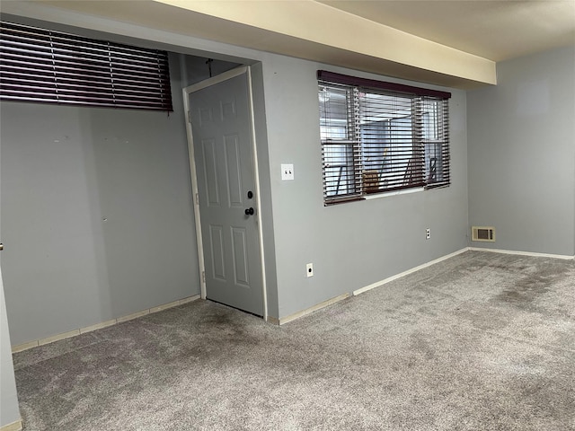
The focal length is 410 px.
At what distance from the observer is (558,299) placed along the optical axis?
132 inches

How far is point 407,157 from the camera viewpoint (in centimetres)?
436

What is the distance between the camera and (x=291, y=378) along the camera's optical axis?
2.35 m

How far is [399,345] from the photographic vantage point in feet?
8.82

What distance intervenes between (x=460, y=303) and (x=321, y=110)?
198cm

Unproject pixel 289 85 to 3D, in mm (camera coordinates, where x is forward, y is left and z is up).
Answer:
(3201, -18, 1014)

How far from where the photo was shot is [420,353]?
256 centimetres

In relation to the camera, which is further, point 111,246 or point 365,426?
point 111,246

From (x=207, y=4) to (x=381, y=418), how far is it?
90.4 inches

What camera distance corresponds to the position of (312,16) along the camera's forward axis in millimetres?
2777

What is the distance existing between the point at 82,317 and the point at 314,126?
94.5 inches

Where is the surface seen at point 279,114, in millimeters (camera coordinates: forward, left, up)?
(3139, 58, 774)

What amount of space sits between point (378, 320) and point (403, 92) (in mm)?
2405

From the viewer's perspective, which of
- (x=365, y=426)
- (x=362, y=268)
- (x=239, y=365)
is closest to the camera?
(x=365, y=426)

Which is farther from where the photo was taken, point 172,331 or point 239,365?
point 172,331

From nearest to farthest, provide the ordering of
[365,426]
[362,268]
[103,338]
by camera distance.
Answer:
[365,426] → [103,338] → [362,268]

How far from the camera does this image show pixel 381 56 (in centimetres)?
331

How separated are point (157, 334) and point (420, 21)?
124 inches

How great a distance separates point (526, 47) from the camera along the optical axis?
416 cm

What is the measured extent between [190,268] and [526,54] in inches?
167

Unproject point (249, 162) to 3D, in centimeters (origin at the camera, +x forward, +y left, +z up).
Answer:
(324, 30, 42)

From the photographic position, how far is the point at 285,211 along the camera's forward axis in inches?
126

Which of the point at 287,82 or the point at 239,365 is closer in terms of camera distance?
the point at 239,365
